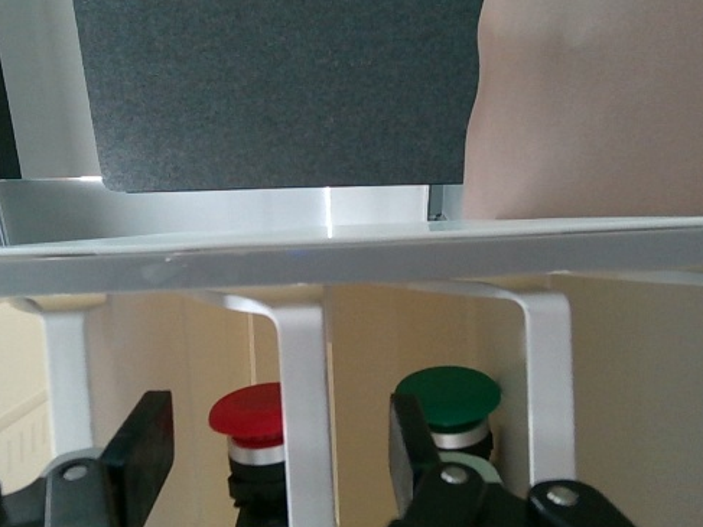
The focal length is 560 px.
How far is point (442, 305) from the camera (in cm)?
22.3
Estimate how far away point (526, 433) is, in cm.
16.2
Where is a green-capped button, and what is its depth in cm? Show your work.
Location: (458, 396)
Endpoints: (428, 369), (479, 422)
Apparent size = sqrt((479 - 428)^2 + (422 - 369)^2) = 74 px
Physical size: about 2.8 cm
Depth = focal length * physical size / apparent size = 560 * 2.8 / 74 = 21.2 cm
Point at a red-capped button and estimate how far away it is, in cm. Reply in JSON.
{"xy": [246, 415], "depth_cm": 19.1}
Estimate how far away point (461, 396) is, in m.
0.204
